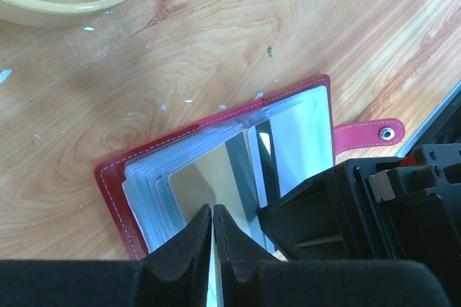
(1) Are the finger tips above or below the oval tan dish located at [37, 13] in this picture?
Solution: below
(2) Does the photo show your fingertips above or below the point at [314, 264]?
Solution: above
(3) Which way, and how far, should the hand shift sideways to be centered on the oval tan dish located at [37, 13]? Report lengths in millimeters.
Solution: left by 45
